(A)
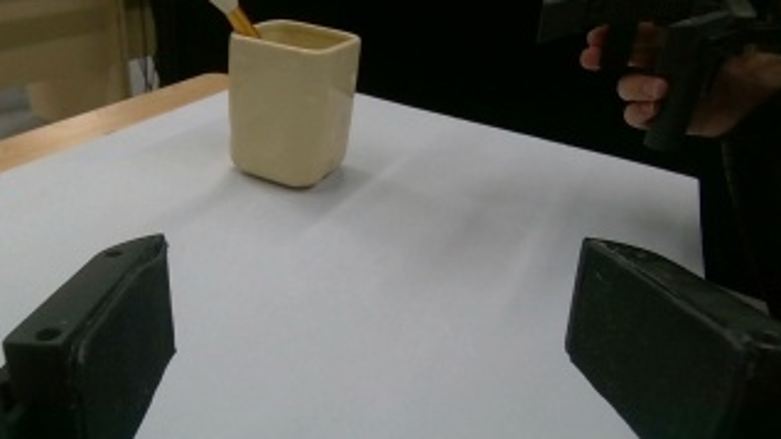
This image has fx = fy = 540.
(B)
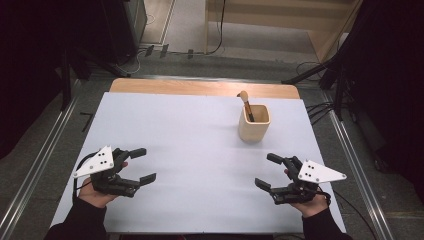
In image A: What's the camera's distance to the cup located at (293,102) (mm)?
The depth is 390 mm.
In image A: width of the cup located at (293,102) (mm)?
Just about 96 mm.
